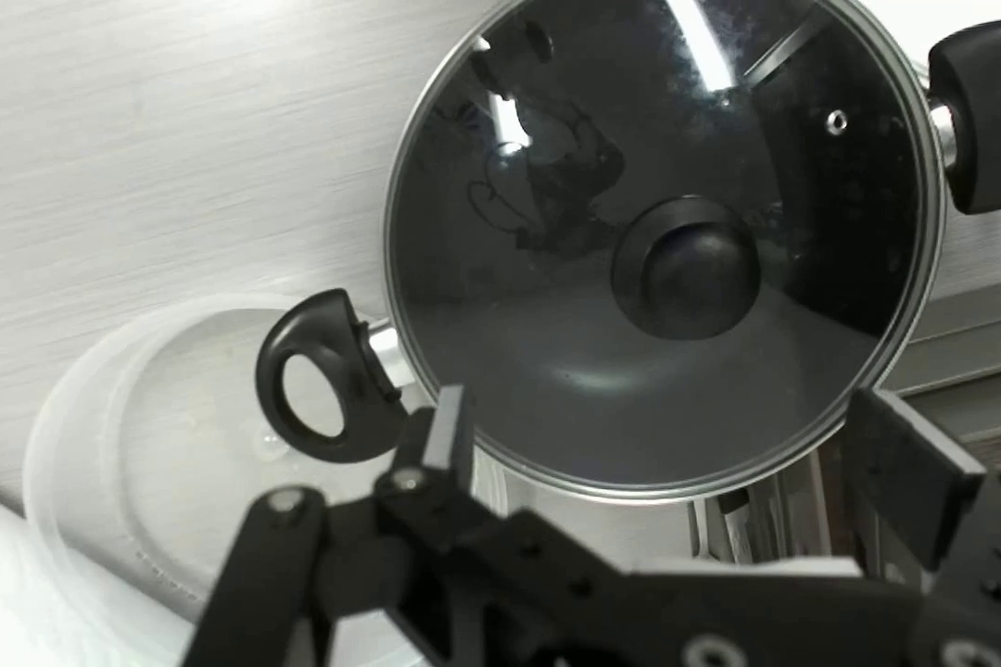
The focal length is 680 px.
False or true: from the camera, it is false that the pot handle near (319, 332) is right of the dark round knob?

True

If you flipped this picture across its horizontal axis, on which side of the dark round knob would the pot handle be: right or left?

Left

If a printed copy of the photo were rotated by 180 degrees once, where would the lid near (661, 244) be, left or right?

Left

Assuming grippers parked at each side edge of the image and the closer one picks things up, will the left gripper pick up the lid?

No

